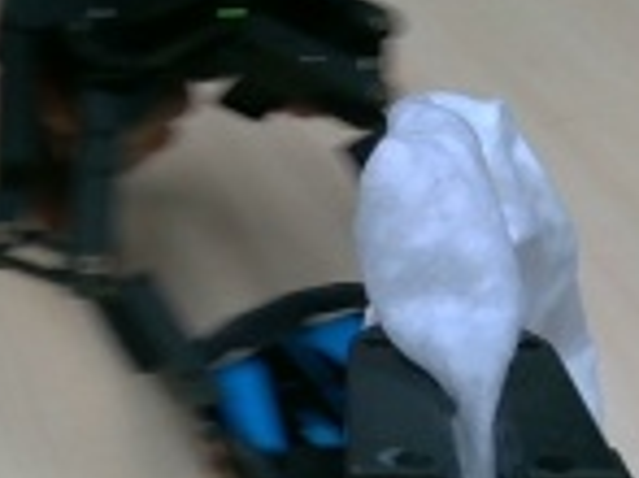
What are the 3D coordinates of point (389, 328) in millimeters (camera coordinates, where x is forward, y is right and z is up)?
(95, 7, -9)

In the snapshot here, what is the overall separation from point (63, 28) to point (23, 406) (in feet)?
0.38

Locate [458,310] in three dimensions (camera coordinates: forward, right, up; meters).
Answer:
(0.092, 0.014, -0.007)

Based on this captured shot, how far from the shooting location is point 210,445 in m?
0.27

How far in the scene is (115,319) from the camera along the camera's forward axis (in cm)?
23.6

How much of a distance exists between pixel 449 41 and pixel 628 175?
0.12 metres

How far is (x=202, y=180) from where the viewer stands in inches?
14.49

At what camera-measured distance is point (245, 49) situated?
0.850 feet

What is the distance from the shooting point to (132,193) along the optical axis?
1.185ft

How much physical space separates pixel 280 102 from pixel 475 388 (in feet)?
0.67

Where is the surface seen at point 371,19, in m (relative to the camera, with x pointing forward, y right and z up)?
(0.276, 0.015, 0.062)

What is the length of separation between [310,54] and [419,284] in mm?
181

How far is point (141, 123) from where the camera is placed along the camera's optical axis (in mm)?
247

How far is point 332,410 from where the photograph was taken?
0.844ft

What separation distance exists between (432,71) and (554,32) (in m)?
0.07

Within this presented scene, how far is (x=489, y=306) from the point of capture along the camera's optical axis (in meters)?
0.09

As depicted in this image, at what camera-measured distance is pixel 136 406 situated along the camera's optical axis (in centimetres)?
28.7
